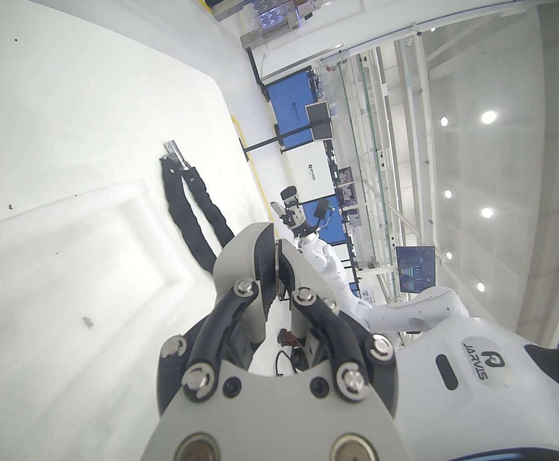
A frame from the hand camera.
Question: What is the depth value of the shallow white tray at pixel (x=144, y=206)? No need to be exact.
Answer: Approx. 0.3 metres

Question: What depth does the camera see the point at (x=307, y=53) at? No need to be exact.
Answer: Approx. 3.3 metres

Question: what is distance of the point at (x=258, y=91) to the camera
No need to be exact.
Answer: Approx. 3.8 metres

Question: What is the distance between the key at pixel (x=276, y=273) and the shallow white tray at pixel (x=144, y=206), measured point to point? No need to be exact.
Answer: Approx. 0.2 metres

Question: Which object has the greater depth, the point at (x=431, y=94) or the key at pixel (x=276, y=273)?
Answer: The point at (x=431, y=94)

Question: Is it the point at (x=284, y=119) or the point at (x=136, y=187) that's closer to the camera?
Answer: The point at (x=136, y=187)

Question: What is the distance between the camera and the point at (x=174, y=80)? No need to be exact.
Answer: Approx. 0.4 metres

